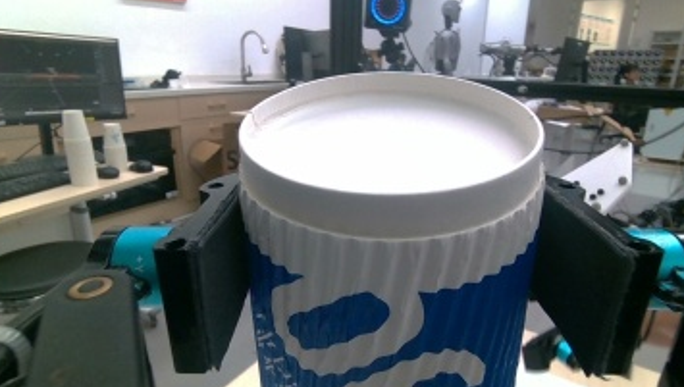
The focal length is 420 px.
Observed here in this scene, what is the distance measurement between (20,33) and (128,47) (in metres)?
1.283

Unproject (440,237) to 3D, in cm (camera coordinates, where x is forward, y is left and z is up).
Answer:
(6.6, -1.6, -0.7)

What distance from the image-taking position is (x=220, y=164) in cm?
264.8

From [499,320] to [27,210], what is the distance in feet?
4.634

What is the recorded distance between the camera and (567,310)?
0.083 metres

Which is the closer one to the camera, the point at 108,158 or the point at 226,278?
the point at 226,278

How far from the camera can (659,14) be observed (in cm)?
469.1

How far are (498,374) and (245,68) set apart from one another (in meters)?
3.527

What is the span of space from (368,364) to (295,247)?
0.082ft

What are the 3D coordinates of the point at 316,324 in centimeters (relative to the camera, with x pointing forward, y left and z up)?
(7.4, 0.4, -2.3)

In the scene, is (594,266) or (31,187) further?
(31,187)

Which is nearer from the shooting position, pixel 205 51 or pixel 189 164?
pixel 189 164

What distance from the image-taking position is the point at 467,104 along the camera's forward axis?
9.8cm

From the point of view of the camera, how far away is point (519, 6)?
14.298 feet

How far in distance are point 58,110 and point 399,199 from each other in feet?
6.297

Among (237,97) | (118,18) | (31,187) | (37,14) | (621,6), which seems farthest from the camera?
(621,6)

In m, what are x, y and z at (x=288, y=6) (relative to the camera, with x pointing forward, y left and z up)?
(3.649, 0.466, 1.627)

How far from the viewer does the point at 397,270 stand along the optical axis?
0.222ft

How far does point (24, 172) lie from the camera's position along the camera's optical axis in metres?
1.442

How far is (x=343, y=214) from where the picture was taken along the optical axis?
2.61 inches

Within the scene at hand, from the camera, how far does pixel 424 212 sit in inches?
2.55

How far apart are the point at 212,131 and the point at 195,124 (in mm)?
133

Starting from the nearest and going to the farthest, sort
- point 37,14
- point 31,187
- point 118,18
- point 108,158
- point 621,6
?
point 31,187
point 108,158
point 37,14
point 118,18
point 621,6
